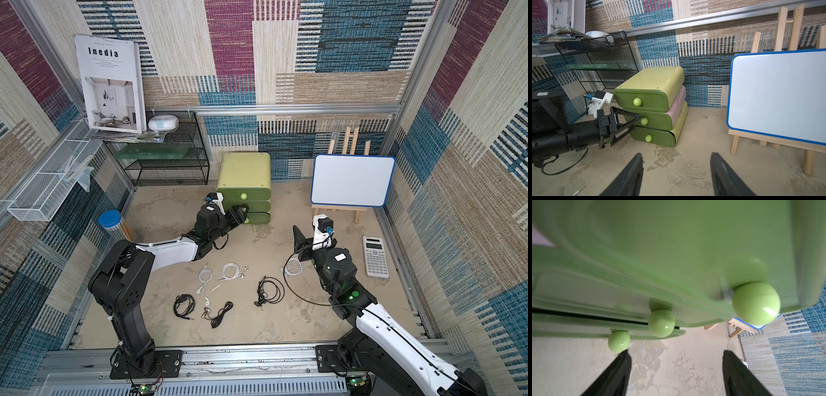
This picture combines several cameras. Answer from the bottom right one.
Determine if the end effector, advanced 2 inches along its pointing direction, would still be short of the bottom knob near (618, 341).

No.

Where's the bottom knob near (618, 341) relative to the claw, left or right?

Left, I think.

